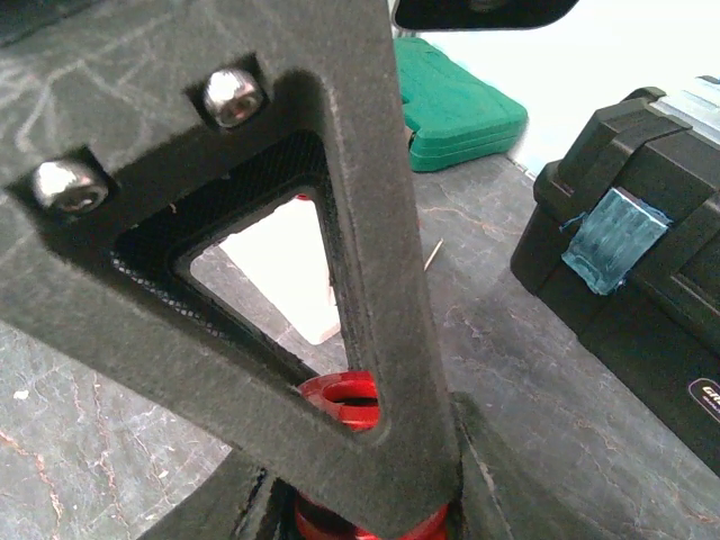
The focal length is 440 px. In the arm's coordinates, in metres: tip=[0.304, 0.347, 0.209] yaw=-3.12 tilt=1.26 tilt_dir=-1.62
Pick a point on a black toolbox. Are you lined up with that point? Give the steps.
Black toolbox: at (650, 329)
Going straight down, the gripper lands at: (361, 418)
Error right in the image ≈ 0.235 m
Error up in the image ≈ 0.146 m
Image right, in the arm's axes = (cos(yaw), sin(yaw)) = (cos(-3.12), sin(-3.12)) = (-1.000, -0.022)
Image up, in the arm's axes = (-sin(yaw), cos(yaw)) = (0.022, -1.000)
Move = error right · image right + error up · image up = 0.235 · (-1.000, -0.022) + 0.146 · (0.022, -1.000) = (-0.232, -0.151) m
Target = tip + move = (0.304, 0.347) + (-0.232, -0.151) = (0.072, 0.196) m
Length of the move = √((-0.232)² + (-0.151)²) = 0.277 m
Lined up (within 0.02 m)? 0.277 ≥ 0.02, so no
